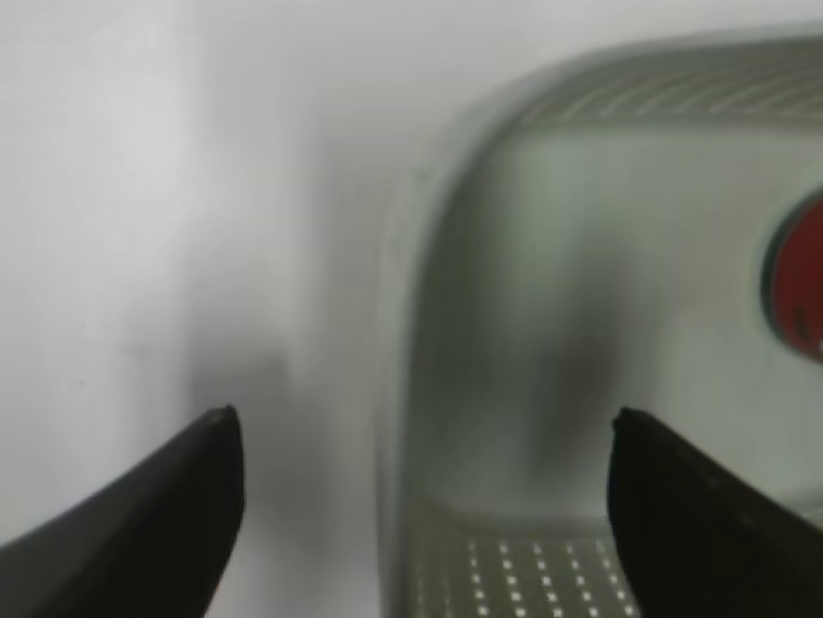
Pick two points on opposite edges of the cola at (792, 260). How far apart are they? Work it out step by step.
Real size ~ 4.1 cm
Opposite edges: (792, 210), (792, 348)
Size in pixels = 348 - 210 = 138 px
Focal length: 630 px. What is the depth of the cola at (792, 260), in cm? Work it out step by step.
Depth = focal length * real size / size in pixels = 630 * 4.1 / 138 = 18.7 cm
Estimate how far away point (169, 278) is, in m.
0.159
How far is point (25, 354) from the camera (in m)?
0.157
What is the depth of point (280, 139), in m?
0.155
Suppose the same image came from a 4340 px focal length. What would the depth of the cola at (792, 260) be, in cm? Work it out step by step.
Depth = focal length * real size / size in pixels = 4340 * 4.1 / 138 = 128.9 cm
